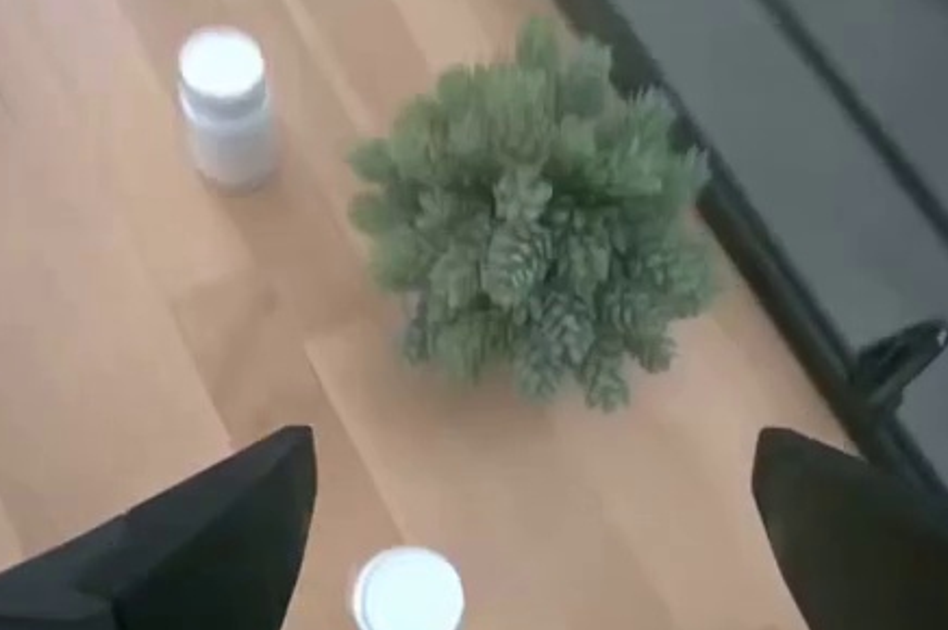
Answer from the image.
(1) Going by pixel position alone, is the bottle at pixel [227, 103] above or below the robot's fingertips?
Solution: above
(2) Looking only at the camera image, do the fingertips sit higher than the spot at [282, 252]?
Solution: no
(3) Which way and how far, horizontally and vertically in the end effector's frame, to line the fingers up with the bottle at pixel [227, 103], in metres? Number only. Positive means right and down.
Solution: -0.111, -0.047
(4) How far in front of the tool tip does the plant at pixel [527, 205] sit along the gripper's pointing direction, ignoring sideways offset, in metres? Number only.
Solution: 0.143
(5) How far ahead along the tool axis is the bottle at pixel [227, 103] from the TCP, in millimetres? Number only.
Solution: 221
